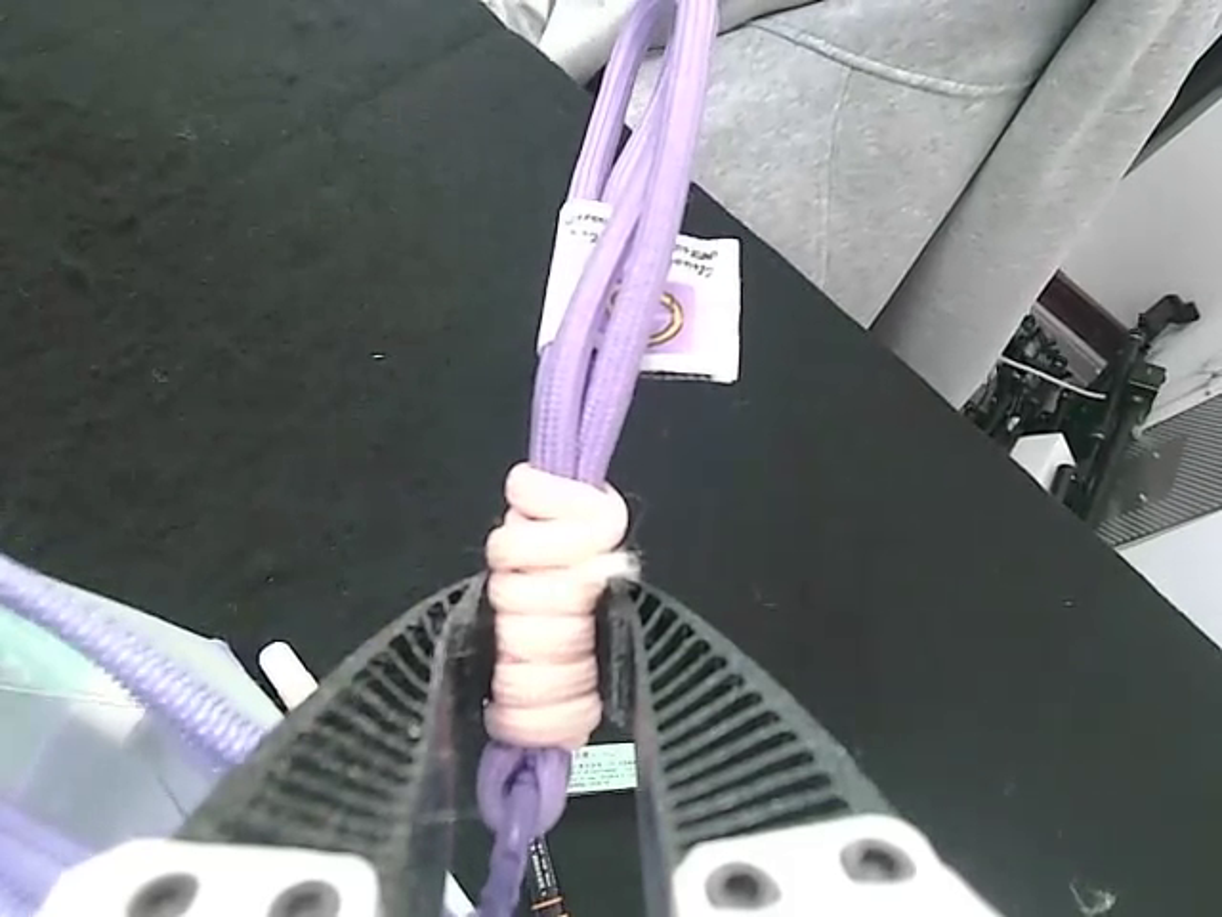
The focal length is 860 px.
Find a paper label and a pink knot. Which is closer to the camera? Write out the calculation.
Paper label: at (713, 310), depth ≈ 14.7 cm
Pink knot: at (554, 526), depth ≈ 12.5 cm
Comparison: 12.5 < 14.7
Answer: pink knot
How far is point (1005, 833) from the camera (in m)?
0.37
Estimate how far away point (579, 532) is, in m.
0.12
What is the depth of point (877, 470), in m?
0.43
